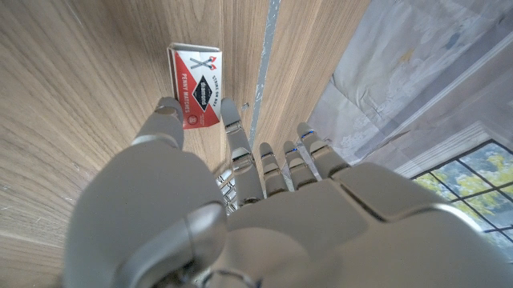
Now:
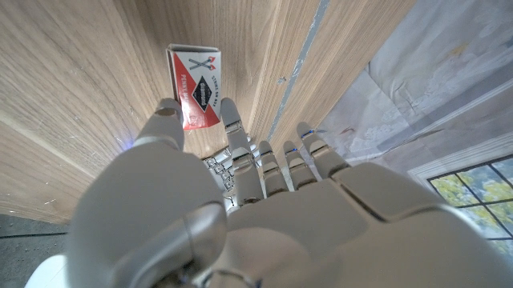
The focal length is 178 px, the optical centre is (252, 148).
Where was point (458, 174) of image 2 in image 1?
[432, 173]
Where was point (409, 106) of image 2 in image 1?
[375, 112]
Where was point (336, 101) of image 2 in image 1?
[309, 114]
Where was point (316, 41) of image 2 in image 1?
[271, 64]
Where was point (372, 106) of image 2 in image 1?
[342, 116]
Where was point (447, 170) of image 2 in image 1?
[422, 169]
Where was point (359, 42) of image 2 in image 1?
[316, 58]
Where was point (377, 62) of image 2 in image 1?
[339, 73]
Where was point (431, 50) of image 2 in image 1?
[384, 59]
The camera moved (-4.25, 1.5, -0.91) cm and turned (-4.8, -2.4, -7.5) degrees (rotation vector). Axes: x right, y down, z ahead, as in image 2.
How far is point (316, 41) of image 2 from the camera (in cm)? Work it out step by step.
Same point in image 1: (271, 64)
Lens distortion: small, but non-square pixels can throw off triangulation
Depth ≈ 28.8 cm
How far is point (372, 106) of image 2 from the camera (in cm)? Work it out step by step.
Same point in image 1: (342, 116)
Lens distortion: small
Without the rotation = (342, 116) rotated by (4.8, 2.4, 7.5) degrees = (358, 113)
Parallax in x = 358 - 372 = -14 px
Pixels from centre = 358 - 252 = 106 px
Depth = (focal length × move right - pixels from centre × move ahead) / parallax = (178 × (-4.25) - 106 × (-0.91)) / (-14) = (-756.5 - (-96.46)) / (-14) = -660.04 / (-14) = 47.1 cm
